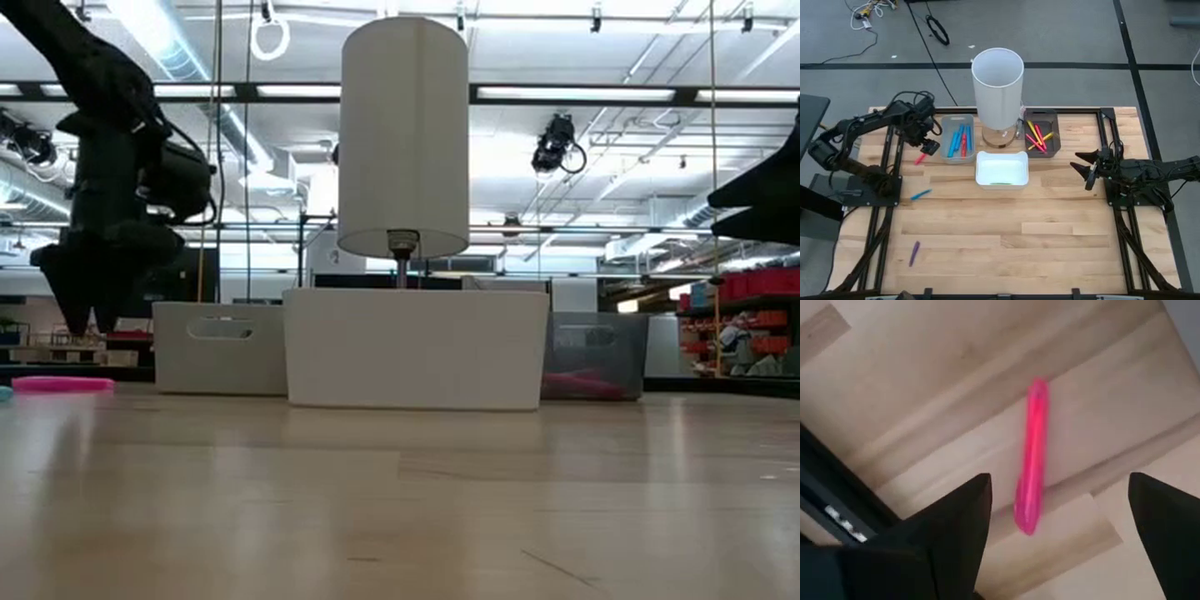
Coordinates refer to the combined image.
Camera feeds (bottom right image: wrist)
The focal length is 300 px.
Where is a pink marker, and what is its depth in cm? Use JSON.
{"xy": [1032, 456], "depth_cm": 15.7}
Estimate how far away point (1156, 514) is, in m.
0.087
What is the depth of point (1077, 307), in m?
0.136
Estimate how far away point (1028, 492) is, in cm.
16.4
